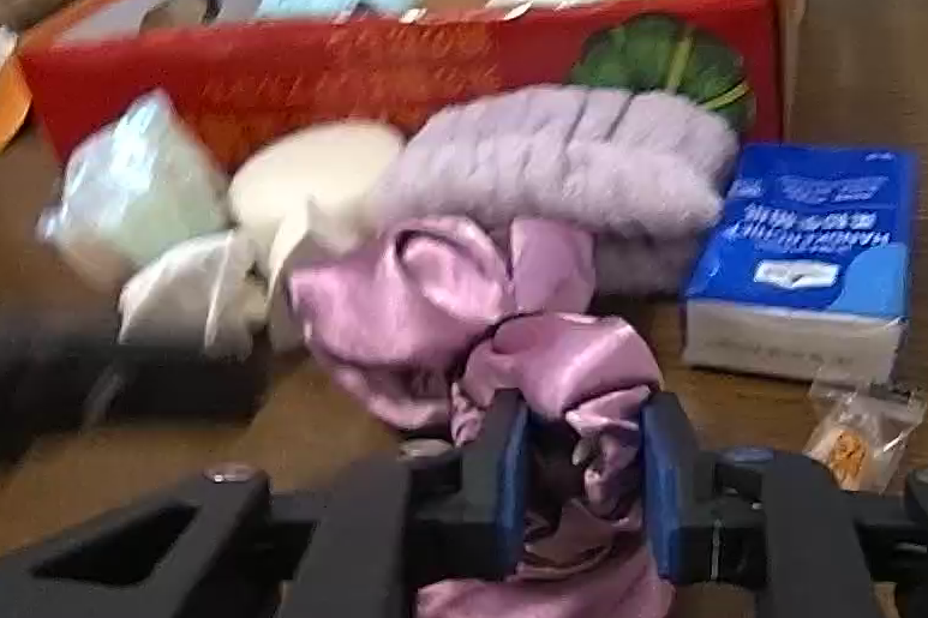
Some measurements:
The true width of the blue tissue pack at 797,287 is 5.1 centimetres.
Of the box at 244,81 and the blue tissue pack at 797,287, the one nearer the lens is the blue tissue pack.
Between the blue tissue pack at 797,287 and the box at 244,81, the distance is 21.0 centimetres.
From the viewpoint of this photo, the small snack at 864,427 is 17.9 centimetres away.
